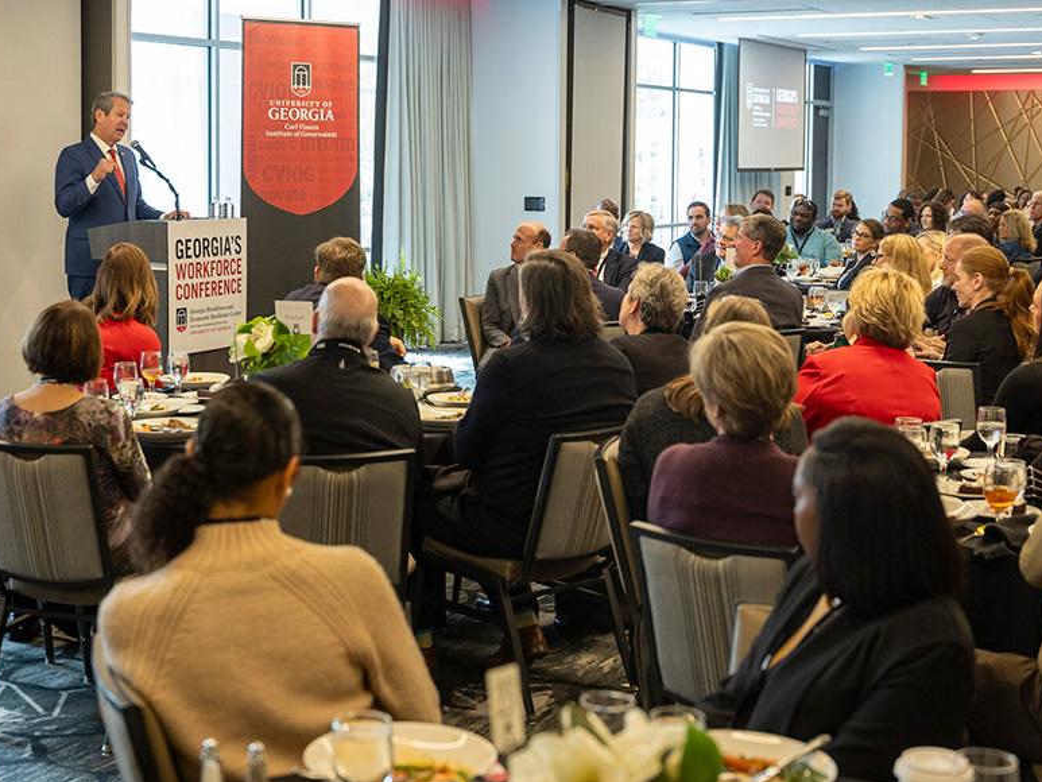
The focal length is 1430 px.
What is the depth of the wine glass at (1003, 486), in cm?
332.8
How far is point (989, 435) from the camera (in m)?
3.820
